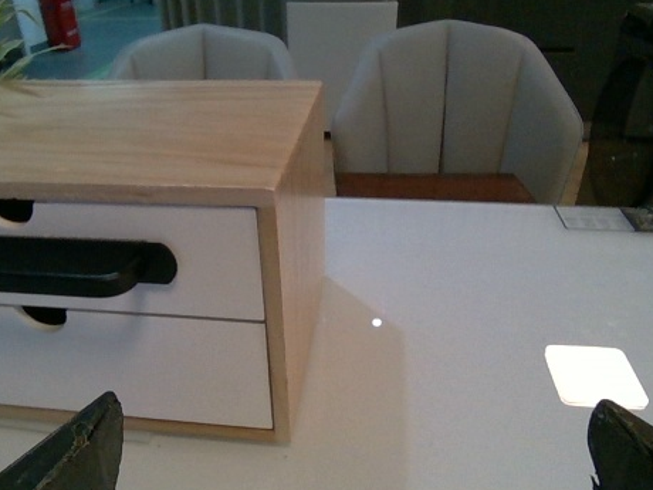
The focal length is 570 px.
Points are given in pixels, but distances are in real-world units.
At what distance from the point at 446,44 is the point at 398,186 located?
12.31 inches

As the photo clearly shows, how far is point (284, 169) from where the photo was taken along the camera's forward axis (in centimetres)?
35.0

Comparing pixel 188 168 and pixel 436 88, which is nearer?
pixel 188 168

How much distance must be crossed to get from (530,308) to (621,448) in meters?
0.55

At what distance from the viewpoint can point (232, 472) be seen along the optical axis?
16.00 inches

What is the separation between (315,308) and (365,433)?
6.07 inches

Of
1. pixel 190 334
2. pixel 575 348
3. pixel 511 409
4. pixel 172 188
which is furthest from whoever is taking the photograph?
pixel 575 348

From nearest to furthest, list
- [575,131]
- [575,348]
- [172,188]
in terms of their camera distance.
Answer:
[172,188] → [575,348] → [575,131]

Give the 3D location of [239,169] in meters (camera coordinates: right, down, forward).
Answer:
(-0.053, -0.045, 0.346)

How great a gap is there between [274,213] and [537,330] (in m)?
0.37

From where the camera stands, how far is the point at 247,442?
433mm

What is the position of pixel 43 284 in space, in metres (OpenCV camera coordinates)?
(-0.169, 0.024, 0.329)

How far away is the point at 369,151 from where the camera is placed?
1.21m

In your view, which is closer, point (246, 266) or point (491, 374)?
point (246, 266)

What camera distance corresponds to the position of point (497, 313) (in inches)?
23.92

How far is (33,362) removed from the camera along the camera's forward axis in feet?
1.33

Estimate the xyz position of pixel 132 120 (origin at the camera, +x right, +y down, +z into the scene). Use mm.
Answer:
(-153, -98, 449)

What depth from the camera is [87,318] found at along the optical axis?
14.83 inches

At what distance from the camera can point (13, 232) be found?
0.36 metres

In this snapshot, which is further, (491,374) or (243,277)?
(491,374)

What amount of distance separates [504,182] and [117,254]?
39.05 inches

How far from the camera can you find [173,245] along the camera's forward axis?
0.34 metres

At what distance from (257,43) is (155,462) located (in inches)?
37.18
